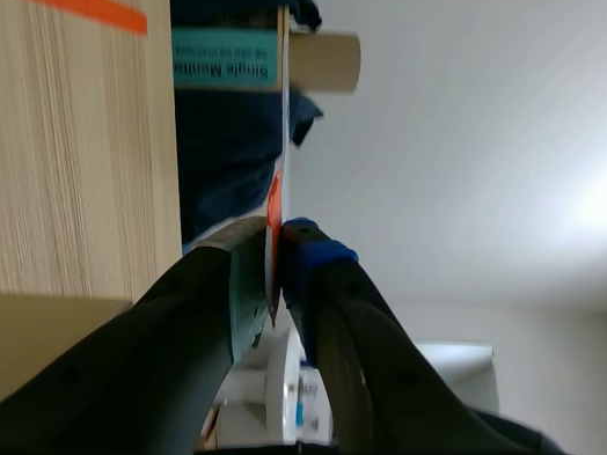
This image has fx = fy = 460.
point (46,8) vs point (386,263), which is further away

point (386,263)

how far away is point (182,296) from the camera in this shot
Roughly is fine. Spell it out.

nine centimetres

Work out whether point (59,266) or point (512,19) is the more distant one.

point (512,19)

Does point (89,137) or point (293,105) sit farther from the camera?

point (293,105)

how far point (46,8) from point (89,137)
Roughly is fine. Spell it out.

nine centimetres

